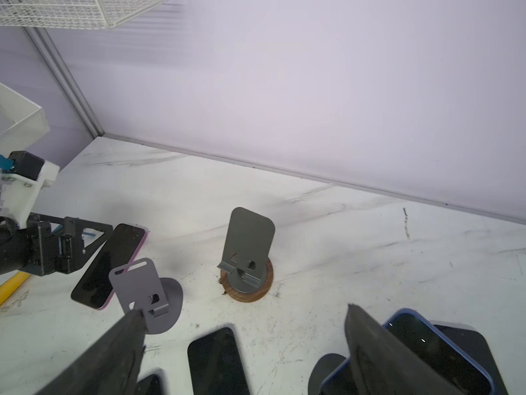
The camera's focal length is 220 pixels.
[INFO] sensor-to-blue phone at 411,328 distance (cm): 19.6
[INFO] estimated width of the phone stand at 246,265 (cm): 7.4
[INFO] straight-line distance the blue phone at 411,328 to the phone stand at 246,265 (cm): 19.9
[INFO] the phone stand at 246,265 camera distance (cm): 33.4
